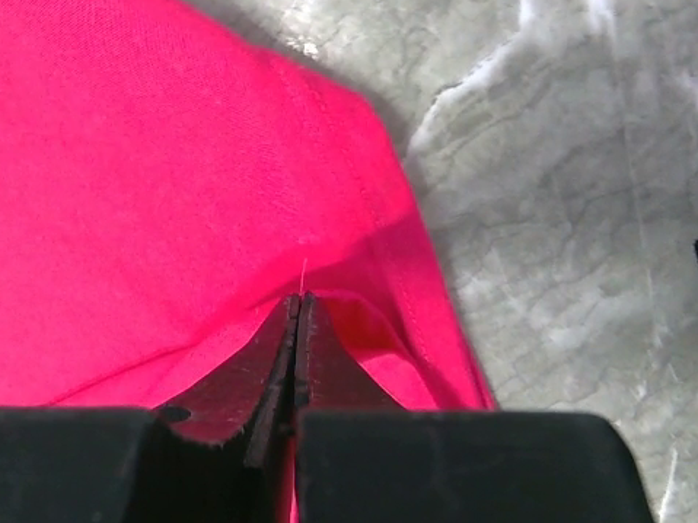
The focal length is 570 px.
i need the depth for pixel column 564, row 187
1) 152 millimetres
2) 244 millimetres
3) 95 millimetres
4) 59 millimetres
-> 1)
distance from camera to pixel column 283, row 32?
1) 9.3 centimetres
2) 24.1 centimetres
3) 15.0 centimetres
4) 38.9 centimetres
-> 3)
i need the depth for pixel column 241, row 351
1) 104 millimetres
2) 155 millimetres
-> 1)
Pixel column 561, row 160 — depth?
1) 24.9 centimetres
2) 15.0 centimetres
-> 2)
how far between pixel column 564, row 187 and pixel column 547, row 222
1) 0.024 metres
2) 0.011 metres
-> 2)
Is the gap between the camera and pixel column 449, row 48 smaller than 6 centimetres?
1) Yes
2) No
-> 2)
